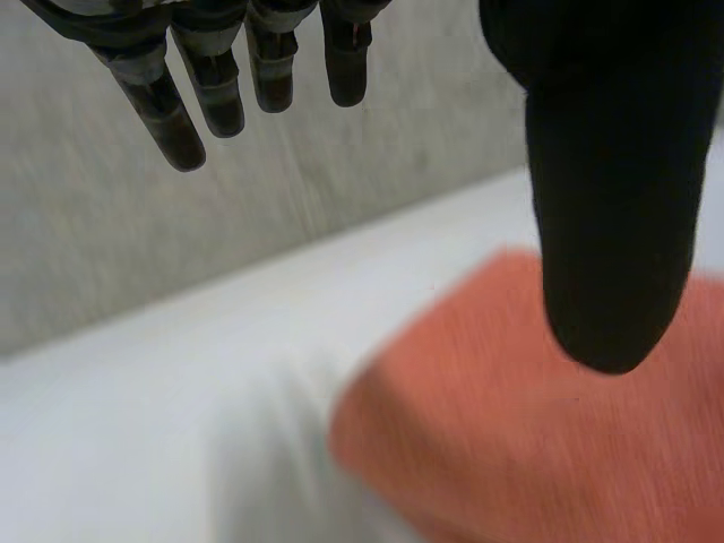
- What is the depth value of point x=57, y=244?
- About 579 mm.
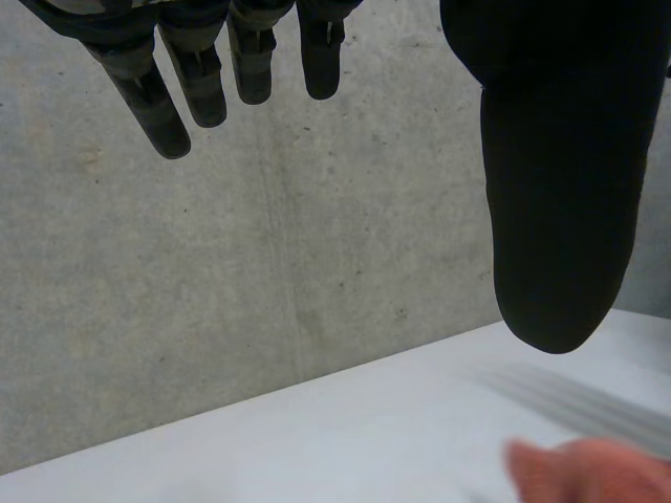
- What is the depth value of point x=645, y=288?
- About 1064 mm.
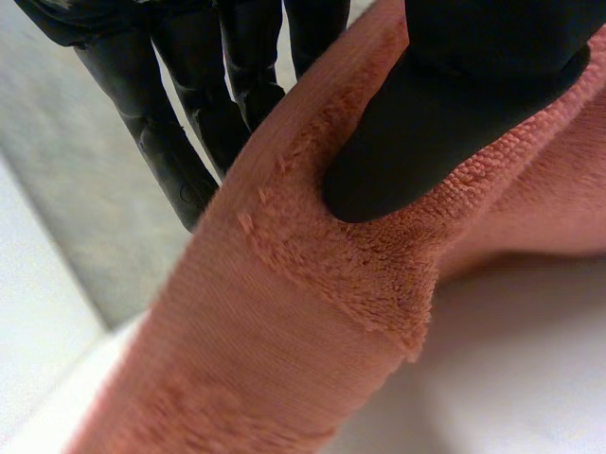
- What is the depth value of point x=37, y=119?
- About 583 mm.
